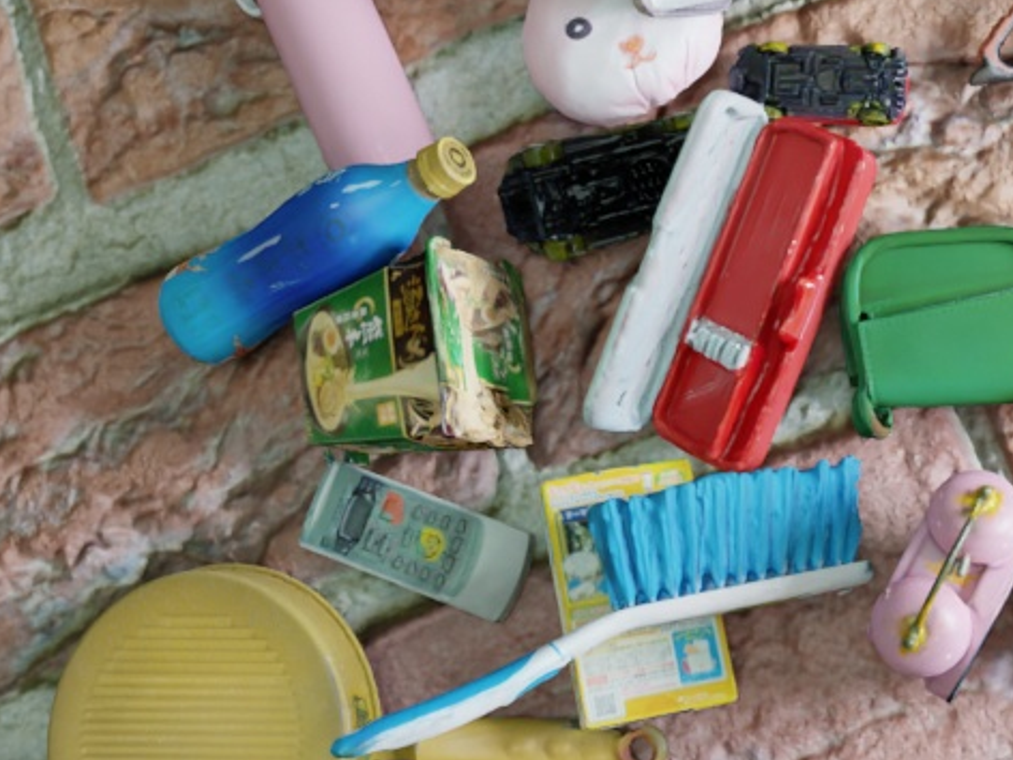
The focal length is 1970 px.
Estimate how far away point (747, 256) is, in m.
1.045
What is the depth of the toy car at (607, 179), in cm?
115.8
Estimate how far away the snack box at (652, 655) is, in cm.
110.5
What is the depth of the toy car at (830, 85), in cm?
116.3
